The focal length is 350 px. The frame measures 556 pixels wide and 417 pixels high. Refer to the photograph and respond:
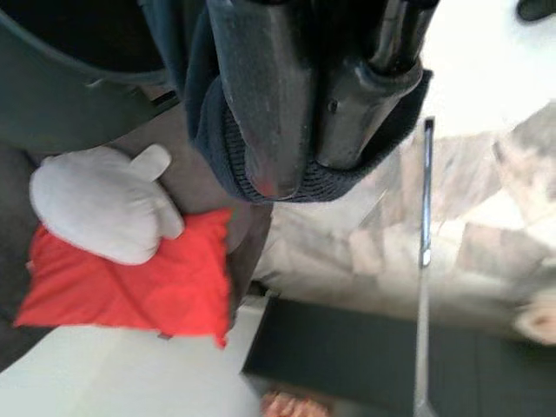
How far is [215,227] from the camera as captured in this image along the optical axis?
792 millimetres

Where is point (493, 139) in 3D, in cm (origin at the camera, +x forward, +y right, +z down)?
(85.7, 54.1, -18.2)

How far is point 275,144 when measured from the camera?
0.067 metres

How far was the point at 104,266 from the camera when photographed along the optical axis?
82.7 centimetres

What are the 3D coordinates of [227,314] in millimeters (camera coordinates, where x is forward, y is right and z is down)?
(833, -119, 244)

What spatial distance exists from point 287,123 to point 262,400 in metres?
1.357

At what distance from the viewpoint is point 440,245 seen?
1.152 m

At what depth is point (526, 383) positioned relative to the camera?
3.132 feet

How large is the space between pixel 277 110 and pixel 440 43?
849 mm

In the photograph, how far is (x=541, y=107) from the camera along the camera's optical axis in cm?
77.7

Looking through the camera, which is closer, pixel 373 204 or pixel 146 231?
pixel 146 231

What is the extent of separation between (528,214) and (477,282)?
35.4 centimetres

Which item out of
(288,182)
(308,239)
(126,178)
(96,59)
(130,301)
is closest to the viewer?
(288,182)

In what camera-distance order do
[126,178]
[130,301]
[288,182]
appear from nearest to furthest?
[288,182], [126,178], [130,301]

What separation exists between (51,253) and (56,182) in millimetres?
323

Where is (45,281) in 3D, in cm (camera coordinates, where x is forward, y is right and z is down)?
(84.7, -56.7, 16.8)

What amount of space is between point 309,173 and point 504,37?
0.858m

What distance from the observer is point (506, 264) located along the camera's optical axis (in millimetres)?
1132

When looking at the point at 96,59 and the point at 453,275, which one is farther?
the point at 453,275

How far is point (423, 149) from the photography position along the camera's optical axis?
0.929 metres

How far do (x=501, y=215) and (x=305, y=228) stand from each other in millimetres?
619

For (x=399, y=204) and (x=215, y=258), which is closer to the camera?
(x=215, y=258)

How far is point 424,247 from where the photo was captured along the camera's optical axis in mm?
830
